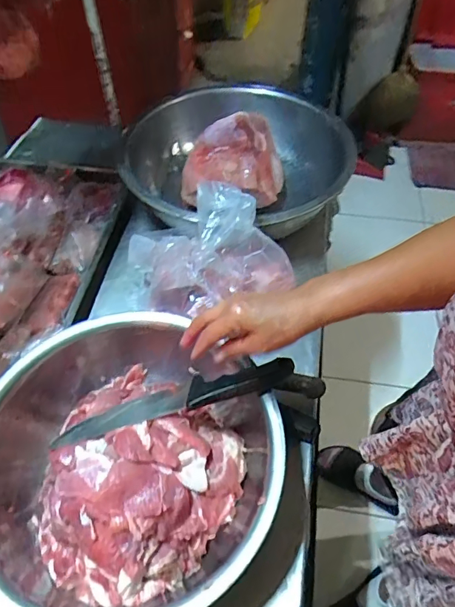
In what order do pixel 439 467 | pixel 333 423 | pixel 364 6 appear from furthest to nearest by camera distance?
pixel 364 6
pixel 333 423
pixel 439 467

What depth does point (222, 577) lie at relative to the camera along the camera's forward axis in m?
0.46

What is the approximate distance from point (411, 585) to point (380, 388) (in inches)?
36.38

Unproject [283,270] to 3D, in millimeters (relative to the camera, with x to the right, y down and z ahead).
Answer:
(94, -56, 777)

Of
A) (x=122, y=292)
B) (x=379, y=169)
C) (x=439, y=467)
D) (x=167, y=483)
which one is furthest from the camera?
(x=379, y=169)

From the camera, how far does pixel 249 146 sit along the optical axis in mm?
851

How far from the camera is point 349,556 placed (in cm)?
112.8

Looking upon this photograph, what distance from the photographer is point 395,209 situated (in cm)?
199.7

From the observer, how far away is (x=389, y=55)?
190.9 cm

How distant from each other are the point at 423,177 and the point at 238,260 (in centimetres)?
164.4

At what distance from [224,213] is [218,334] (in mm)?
286

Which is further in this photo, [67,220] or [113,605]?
[67,220]

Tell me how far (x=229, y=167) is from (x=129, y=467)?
564 mm

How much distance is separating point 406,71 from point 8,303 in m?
2.01

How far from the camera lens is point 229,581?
457 millimetres

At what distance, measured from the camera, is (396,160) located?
6.800ft

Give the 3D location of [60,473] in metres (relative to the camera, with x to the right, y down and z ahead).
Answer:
(-0.202, 0.207, 0.559)

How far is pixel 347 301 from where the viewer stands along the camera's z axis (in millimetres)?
477

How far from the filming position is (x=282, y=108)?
1.02 m

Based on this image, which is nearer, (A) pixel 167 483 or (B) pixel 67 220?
(A) pixel 167 483

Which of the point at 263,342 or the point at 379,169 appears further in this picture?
the point at 379,169

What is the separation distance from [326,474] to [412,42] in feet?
6.07

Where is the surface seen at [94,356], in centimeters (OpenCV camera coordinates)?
(-20.6, 8.1, 71.2)
